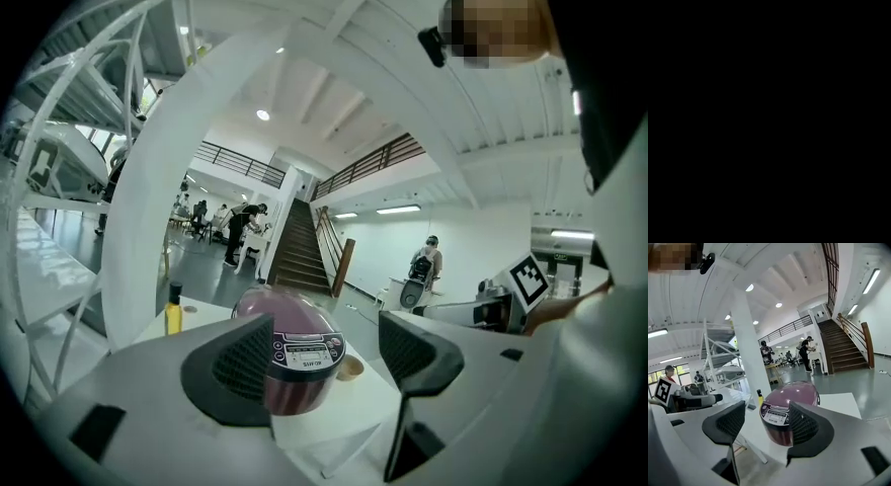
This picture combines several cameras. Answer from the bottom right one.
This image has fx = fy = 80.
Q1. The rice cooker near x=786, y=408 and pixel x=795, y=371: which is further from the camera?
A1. Pixel x=795, y=371, by depth.

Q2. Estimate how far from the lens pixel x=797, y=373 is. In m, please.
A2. It's 3.404 m away.

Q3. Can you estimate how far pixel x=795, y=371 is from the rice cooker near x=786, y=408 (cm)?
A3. It comes to 371.3 cm.

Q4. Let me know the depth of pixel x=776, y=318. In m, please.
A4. Somewhere near 6.679 m.

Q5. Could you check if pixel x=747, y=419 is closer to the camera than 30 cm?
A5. No

